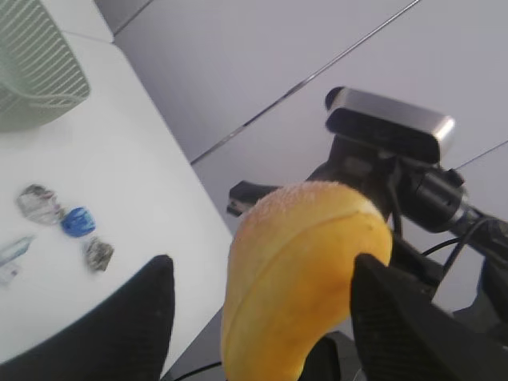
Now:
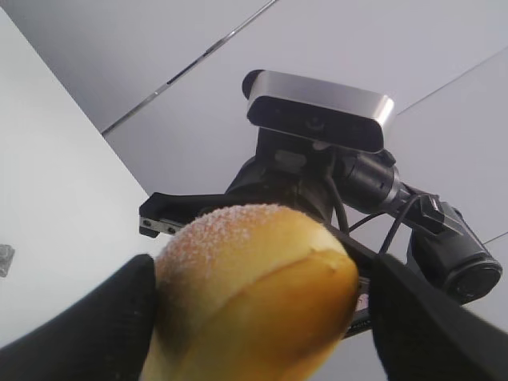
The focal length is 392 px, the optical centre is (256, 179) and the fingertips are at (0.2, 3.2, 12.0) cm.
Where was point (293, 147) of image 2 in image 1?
[361, 155]
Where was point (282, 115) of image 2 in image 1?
[355, 126]
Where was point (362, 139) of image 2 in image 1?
[421, 151]
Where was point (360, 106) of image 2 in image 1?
[422, 123]
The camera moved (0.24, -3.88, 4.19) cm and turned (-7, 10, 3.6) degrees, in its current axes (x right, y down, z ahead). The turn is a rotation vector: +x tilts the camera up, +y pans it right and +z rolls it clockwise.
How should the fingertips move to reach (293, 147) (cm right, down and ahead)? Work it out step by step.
Match in image 1: (361, 155)
Lens distortion: small
Without the rotation = (361, 155) rotated by (7, -10, -3.6) degrees = (288, 103)
Disparity in y = 103 − 147 = -44 px
Pixels from centre = 103 − 179 = -76 px
Depth = (focal length × move down − pixels from centre × move ahead) ÷ disparity = (392 × (-3.88) − (-76) × 4.19) ÷ (-44) = (-1520.96 − (-318.44)) ÷ (-44) = -1202.52 ÷ (-44) = 27.3 cm
Right of the camera = (x − centre x) × depth ÷ focal length = (293 − 256) × 27.3 ÷ 392 = 2.6 cm
Down from the camera = (y − centre y) × depth ÷ focal length = (147 − 179) × 27.3 ÷ 392 = -2.2 cm
Offset = (right, down, depth) − fingertips = (2.6, -2.2, 27.3) − (0.2, 3.2, 12.0) = (2.4, -5.4, 15.3) cm
Would closing now pinch that exact spot? no
